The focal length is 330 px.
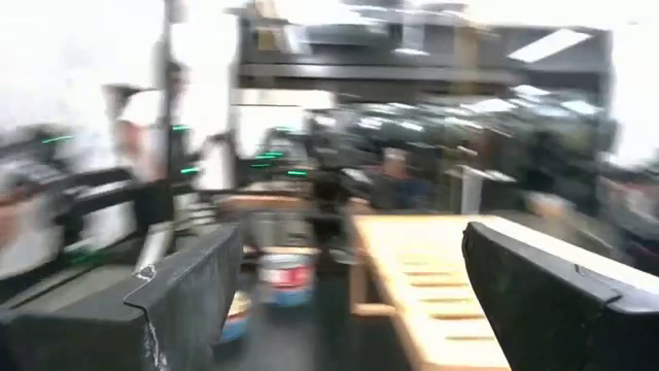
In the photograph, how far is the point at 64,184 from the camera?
2.499 ft

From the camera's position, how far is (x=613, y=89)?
3192mm

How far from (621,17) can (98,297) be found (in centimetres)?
437.3

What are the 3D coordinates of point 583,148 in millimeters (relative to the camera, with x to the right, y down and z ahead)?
(2516, -339, 3243)

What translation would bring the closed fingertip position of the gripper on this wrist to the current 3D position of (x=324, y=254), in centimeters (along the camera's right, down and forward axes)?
(-1.5, 14.3, 65.9)

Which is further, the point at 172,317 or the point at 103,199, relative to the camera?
the point at 103,199

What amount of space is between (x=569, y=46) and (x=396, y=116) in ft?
5.940

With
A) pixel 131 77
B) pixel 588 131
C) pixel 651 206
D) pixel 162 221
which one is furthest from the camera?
pixel 588 131

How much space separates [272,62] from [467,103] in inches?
82.43

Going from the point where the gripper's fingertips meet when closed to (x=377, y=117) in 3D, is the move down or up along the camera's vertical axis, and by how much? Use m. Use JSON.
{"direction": "up", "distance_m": 0.692}

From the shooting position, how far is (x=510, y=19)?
330.0cm

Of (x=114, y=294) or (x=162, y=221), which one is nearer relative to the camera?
(x=114, y=294)

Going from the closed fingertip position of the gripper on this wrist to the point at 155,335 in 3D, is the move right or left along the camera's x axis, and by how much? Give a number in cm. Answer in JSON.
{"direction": "left", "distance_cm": 4.2}

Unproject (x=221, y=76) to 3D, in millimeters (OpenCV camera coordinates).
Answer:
(-886, -900, 2815)

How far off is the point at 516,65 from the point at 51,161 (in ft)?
12.527

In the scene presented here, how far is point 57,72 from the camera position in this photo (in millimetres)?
1740

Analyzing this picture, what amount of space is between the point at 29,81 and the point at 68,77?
193mm

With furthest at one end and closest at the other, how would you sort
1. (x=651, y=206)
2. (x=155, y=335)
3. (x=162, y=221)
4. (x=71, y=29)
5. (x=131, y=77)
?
(x=651, y=206)
(x=131, y=77)
(x=71, y=29)
(x=162, y=221)
(x=155, y=335)

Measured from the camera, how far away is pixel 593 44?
3.209 metres

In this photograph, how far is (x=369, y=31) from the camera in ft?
11.724

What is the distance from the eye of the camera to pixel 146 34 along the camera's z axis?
7.431 ft

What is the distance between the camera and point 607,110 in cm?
321.8

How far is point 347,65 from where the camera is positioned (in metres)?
3.631

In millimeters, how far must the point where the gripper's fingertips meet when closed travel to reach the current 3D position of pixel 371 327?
458

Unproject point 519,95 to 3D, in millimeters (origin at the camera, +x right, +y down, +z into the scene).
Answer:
(1952, -893, 3362)

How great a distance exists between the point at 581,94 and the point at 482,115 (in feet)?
3.086
